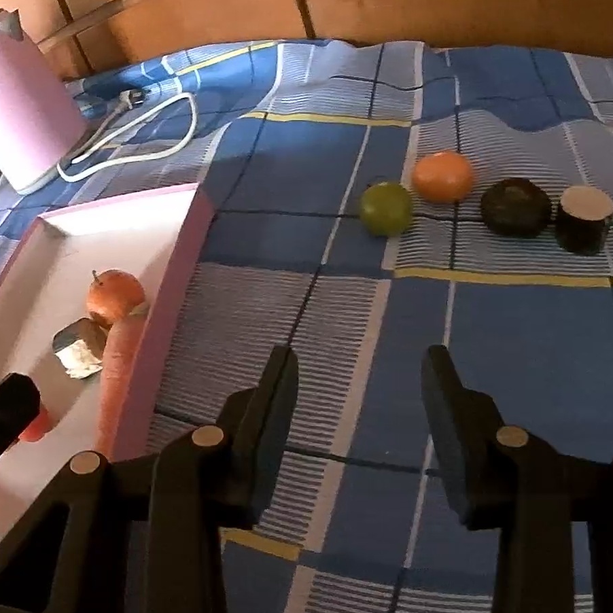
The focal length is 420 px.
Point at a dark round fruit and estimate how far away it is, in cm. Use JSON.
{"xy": [516, 208], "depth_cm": 22.6}
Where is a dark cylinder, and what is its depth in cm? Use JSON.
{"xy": [584, 211], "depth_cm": 20.6}
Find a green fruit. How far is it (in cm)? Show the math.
Location: (384, 204)
Edges: (386, 182), (386, 236)
Span in pixels = 236 − 182 = 54 px
Physical span ≈ 3.2 cm
Depth = focal length × physical span / span in pixels = 420 × 3.2 / 54 = 24.9 cm
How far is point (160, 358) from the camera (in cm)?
20.4
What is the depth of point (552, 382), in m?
0.17
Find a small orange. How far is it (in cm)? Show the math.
Location: (444, 174)
Edges: (413, 185), (472, 170)
Span in pixels = √((472 − 413)² + (185 − 170)²) = 61 px
Physical span ≈ 3.9 cm
Depth = focal length × physical span / span in pixels = 420 × 3.9 / 61 = 26.9 cm
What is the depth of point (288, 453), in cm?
16.7
